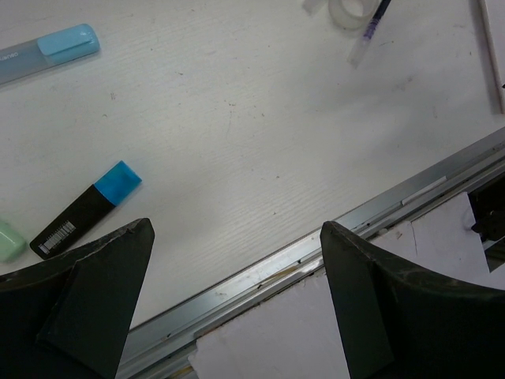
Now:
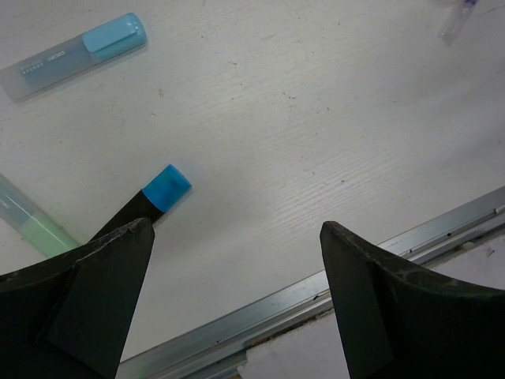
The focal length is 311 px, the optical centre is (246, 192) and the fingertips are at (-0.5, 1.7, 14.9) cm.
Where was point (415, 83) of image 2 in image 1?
[332, 96]
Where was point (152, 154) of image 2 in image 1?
[103, 151]
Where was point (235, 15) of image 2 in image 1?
[181, 33]
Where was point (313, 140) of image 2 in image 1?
[251, 141]
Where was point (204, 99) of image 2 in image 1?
[154, 103]
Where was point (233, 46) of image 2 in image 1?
[180, 58]
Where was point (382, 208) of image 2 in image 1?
[312, 200]
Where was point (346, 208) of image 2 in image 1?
[282, 200]
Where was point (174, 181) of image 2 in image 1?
[126, 176]
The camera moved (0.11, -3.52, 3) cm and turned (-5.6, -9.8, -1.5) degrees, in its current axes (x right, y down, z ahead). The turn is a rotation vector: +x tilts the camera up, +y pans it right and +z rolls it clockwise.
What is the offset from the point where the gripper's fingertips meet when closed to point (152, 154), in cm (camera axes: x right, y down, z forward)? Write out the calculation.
Match in image 1: (103, 151)
Lens distortion: small
Without the rotation = (103, 151) rotated by (5.6, 9.8, 1.5) degrees = (163, 120)
Disparity in y = 120 - 154 = -34 px
Pixels from centre = 120 - 192 = -72 px
Depth = (focal length * move down - pixels from centre * move ahead) / disparity = (311 * (-3.52) - (-72) * 3) / (-34) = (-1094.72 - (-216)) / (-34) = -878.72 / (-34) = 25.8 cm
Right of the camera = (x - centre x) * depth / focal length = (152 - 246) * 25.8 / 311 = -7.8 cm
Down from the camera = (y - centre y) * depth / focal length = (154 - 192) * 25.8 / 311 = -3.2 cm
Offset = (right, down, depth) - fingertips = (-7.8, -3.2, 25.8) - (-0.5, 1.7, 14.9) = (-7.3, -4.9, 10.9) cm
Would closing now pinch that exact spot? no
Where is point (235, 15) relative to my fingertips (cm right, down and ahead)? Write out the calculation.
Match in image 1: (181, 33)
Lens distortion: small
Without the rotation = (181, 33) rotated by (5.6, 9.8, 1.5) degrees = (238, -5)
Disparity in y = -5 - 15 = -20 px
Pixels from centre = -5 - 192 = -197 px
Depth = (focal length * move down - pixels from centre * move ahead) / disparity = (311 * (-3.52) - (-197) * 3) / (-20) = (-1094.72 - (-591)) / (-20) = -503.72 / (-20) = 25.2 cm
Right of the camera = (x - centre x) * depth / focal length = (235 - 246) * 25.2 / 311 = -0.9 cm
Down from the camera = (y - centre y) * depth / focal length = (15 - 192) * 25.2 / 311 = -14.3 cm
Offset = (right, down, depth) - fingertips = (-0.9, -14.3, 25.2) - (-0.5, 1.7, 14.9) = (-0.4, -16.0, 10.3) cm
Would closing now pinch that exact spot? no
